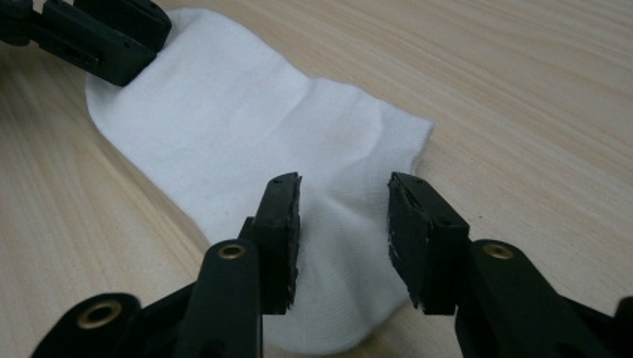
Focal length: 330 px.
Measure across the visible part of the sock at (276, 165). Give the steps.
Physical size ≈ 8.1 cm
Edges: (199, 227), (368, 94)
Size in the image = √((368 - 199)² + (227 - 94)²) = 215 px
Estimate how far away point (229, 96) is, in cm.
14.7
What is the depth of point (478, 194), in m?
0.12
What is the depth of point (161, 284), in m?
0.12
